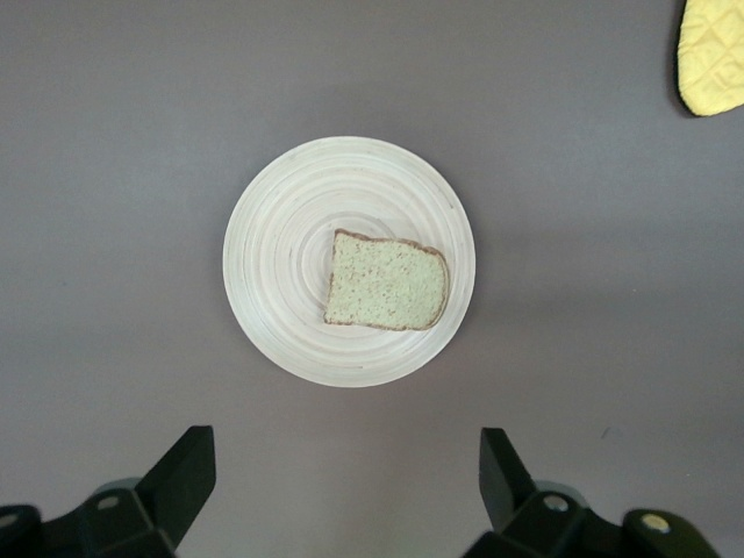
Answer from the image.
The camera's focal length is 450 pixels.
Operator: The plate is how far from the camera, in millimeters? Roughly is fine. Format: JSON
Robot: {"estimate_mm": 537}
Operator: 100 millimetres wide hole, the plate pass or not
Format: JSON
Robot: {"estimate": false}
